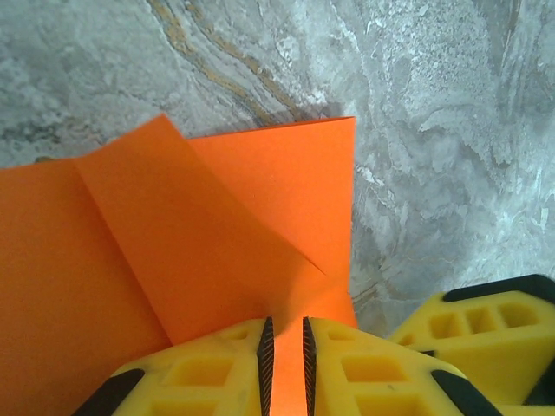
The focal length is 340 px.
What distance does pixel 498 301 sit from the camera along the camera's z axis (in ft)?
0.395

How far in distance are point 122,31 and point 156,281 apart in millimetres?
45

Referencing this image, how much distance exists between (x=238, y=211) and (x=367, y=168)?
53mm

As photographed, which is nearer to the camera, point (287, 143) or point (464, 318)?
point (287, 143)

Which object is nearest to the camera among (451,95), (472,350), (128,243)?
(128,243)

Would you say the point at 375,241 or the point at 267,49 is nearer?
the point at 267,49

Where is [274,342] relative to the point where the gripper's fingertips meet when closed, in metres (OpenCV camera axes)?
(-0.003, 0.002, 0.001)

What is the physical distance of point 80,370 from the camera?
62mm

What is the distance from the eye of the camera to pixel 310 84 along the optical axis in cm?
8.7

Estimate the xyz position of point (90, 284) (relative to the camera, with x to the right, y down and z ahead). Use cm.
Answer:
(-3.4, 1.3, 5.9)

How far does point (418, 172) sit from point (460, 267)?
8.5 cm

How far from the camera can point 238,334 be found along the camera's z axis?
0.078 m

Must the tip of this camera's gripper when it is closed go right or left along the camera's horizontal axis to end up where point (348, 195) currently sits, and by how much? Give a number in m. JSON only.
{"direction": "right", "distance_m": 0.019}

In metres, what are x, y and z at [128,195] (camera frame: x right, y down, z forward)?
(-0.027, -0.002, 0.060)

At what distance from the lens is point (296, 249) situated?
9.2 cm

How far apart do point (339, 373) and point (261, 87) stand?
62mm

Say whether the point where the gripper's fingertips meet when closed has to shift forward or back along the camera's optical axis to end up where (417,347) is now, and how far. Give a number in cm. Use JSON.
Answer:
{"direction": "forward", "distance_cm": 2.5}

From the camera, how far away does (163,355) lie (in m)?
0.068

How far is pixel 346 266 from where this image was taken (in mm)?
110

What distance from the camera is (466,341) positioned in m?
0.114

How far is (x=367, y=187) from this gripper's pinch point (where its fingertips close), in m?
0.054

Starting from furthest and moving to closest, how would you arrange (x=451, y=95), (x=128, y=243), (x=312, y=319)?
(x=451, y=95) → (x=312, y=319) → (x=128, y=243)

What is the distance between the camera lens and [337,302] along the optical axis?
0.365 ft

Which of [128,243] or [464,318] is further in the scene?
[464,318]

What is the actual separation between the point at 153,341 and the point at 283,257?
0.036 m

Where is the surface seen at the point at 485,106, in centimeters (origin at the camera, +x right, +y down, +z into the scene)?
(9.9, -5.0, 16.5)

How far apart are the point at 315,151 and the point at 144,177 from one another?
44 millimetres
